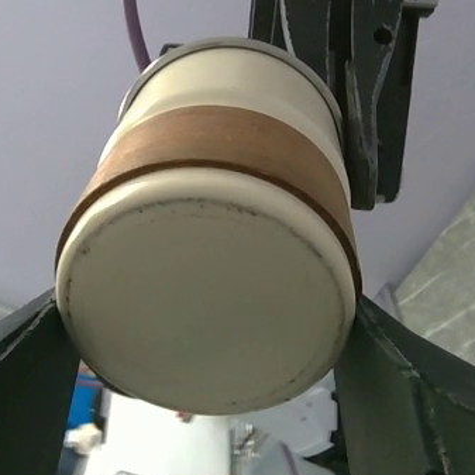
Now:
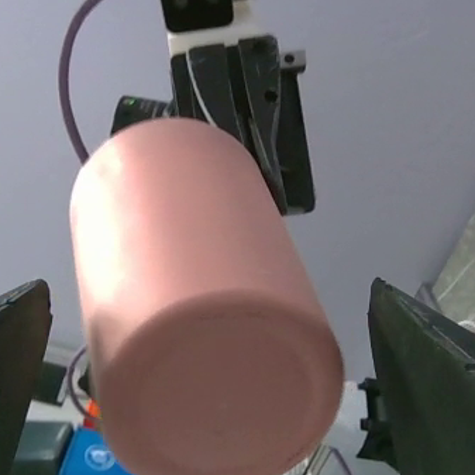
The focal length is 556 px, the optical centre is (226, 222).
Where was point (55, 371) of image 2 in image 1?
hidden
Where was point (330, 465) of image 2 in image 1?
[272, 441]
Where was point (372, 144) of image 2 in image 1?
hidden
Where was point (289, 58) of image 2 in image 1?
moved
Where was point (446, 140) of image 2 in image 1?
[432, 151]
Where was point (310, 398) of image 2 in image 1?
moved
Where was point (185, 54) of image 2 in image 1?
moved
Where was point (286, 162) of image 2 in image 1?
moved
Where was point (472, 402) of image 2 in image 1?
on the gripper
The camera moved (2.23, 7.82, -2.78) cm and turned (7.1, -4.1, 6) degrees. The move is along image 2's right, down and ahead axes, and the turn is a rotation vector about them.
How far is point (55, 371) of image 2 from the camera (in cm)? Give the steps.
Match in image 1: hidden, so can't triangulate
Depth: about 105.7 cm
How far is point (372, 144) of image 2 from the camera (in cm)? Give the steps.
Match in image 1: hidden, so can't triangulate
Depth: about 78.3 cm
